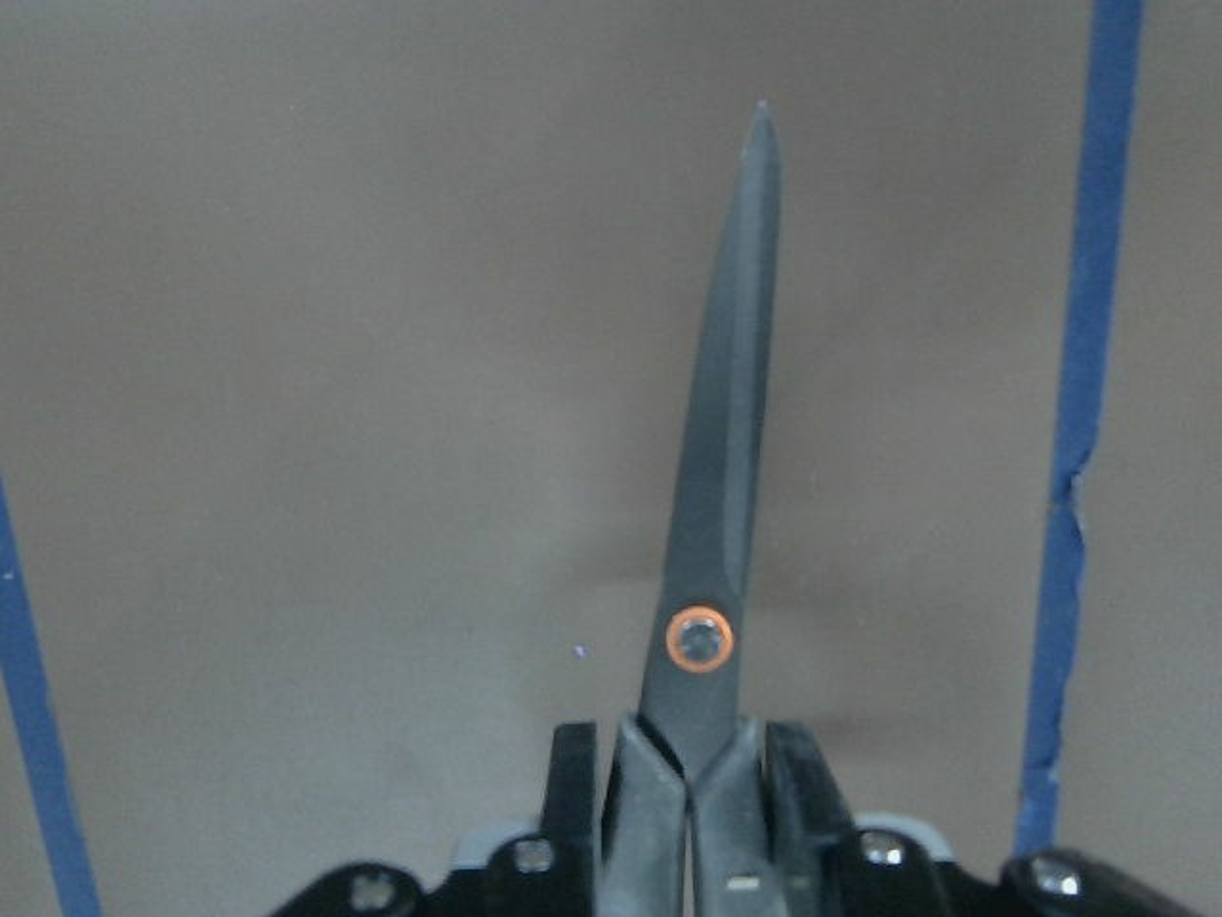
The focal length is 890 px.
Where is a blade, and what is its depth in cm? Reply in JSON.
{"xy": [690, 696], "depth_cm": 13.9}
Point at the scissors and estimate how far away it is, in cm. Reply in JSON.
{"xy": [715, 782], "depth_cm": 14.0}
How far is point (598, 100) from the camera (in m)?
0.174
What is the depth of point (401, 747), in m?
0.207
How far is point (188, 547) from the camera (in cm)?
19.5
